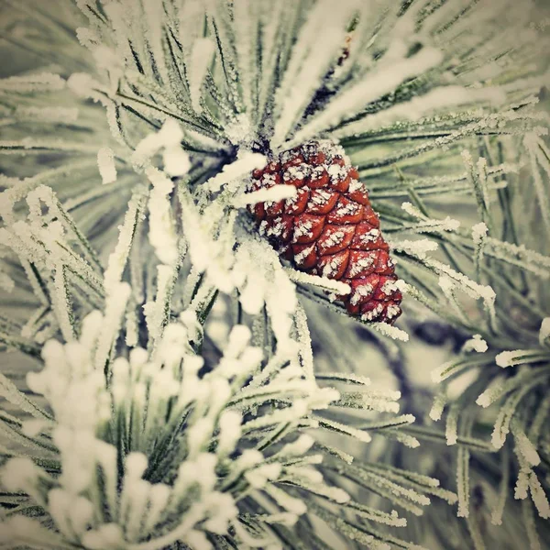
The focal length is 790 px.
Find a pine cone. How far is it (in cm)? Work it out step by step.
Location: (329, 227)
Endpoints: (281, 154), (393, 321)
Apparent size = √((393 - 281)² + (321 - 154)²) = 201 px
Physical size ≈ 5.7 cm
Distance = focal length · physical size / apparent size = 790 · 5.7 / 201 = 22.4 cm
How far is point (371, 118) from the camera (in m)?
0.218
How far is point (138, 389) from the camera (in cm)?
19.9
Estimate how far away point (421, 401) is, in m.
0.298
